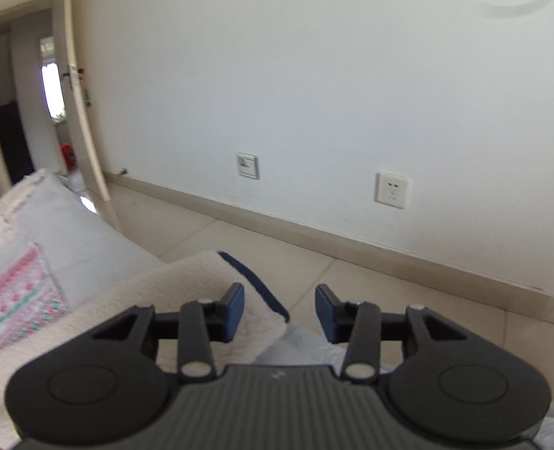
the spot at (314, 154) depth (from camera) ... 30.9 in
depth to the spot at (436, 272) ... 29.4 in
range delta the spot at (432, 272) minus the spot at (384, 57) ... 8.6 in
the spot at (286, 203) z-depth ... 36.9 in
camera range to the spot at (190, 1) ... 26.8 in
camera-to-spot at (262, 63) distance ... 27.9 in
